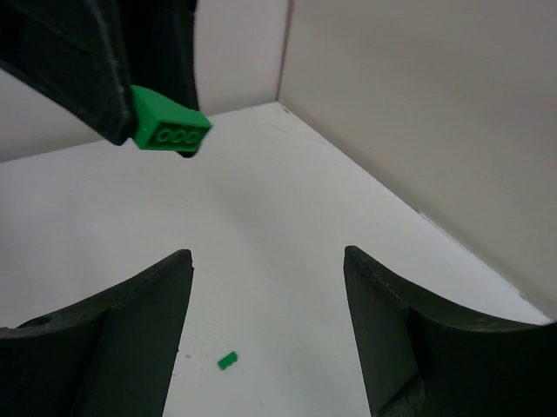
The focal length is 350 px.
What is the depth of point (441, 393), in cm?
6.4
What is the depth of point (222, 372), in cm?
42.1
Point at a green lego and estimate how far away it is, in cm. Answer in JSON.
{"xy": [171, 126], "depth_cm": 13.8}
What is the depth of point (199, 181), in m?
0.67
